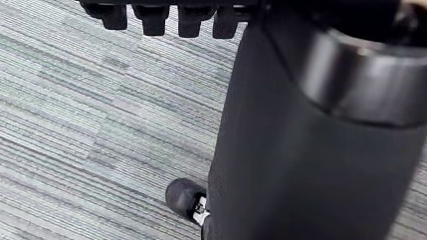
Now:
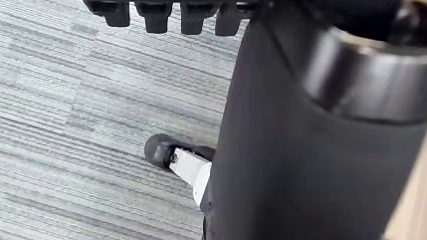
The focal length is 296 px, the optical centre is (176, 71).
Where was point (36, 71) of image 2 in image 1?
[62, 100]
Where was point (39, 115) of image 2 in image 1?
[60, 146]
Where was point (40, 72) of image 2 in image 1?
[66, 102]
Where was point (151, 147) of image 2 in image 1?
[174, 192]
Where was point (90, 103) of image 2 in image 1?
[113, 138]
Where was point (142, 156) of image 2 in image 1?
[163, 201]
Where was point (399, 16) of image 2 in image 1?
on the gripper
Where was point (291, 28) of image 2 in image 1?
on the gripper
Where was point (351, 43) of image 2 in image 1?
on the gripper
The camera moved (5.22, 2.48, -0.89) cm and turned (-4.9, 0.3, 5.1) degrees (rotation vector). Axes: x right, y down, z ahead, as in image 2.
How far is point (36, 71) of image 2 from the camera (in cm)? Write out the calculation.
Match in image 1: (62, 100)
Lens distortion: small
With the camera's turn undone = (62, 100) rotated by (4.9, -0.3, -5.1) degrees = (63, 85)
Disparity in x = 63 − 36 = 27 px
Pixels from centre = 63 − 176 = -113 px
Depth = (focal length × move right − pixels from centre × move ahead) ÷ disparity = (296 × 5.22 − (-113) × (-0.89)) ÷ 27 = (1545.12 − 100.57) ÷ 27 = 1444.55 ÷ 27 = 53.5 cm
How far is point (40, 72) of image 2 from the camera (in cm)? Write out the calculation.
Match in image 1: (66, 102)
Lens distortion: small
With the camera's turn undone = (66, 102) rotated by (4.9, -0.3, -5.1) degrees = (67, 86)
Disparity in x = 67 − 40 = 27 px
Pixels from centre = 67 − 176 = -109 px
Depth = (focal length × move right − pixels from centre × move ahead) ÷ disparity = (296 × 5.22 − (-109) × (-0.89)) ÷ 27 = (1545.12 − 97.01) ÷ 27 = 1448.11 ÷ 27 = 53.6 cm
